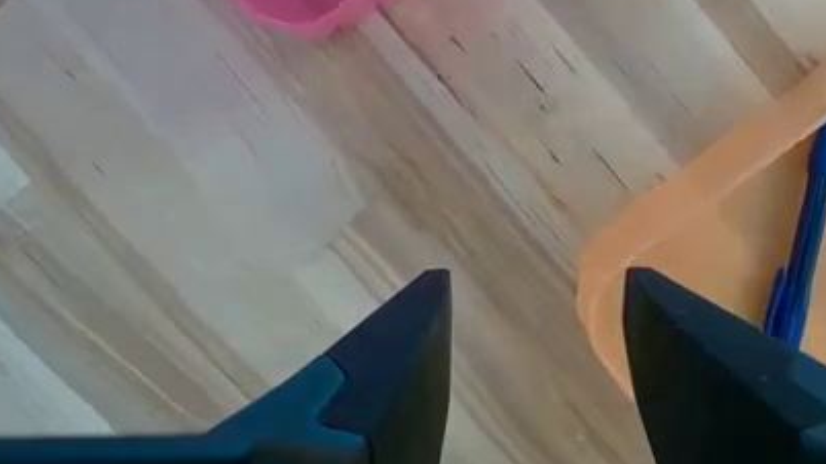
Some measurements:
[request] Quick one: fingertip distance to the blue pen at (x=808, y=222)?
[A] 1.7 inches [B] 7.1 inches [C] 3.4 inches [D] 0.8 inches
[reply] [B]
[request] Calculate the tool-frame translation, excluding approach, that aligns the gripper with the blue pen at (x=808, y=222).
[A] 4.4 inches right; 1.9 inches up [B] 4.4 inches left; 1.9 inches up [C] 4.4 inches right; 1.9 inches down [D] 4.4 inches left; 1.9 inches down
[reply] [C]
